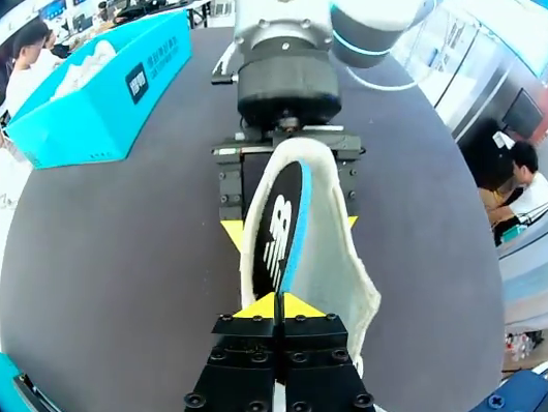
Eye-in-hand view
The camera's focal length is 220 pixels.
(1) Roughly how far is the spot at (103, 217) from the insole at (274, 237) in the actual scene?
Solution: Somewhere around 244 mm.
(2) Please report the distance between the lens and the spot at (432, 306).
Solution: About 200 mm.
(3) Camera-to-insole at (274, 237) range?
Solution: Its depth is about 130 mm.
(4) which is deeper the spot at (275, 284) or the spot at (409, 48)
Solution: The farther one is the spot at (409, 48).
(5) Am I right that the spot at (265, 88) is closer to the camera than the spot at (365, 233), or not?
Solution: Yes.
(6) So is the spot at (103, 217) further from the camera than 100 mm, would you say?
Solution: Yes.
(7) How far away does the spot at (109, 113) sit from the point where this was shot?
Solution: Somewhere near 208 mm.
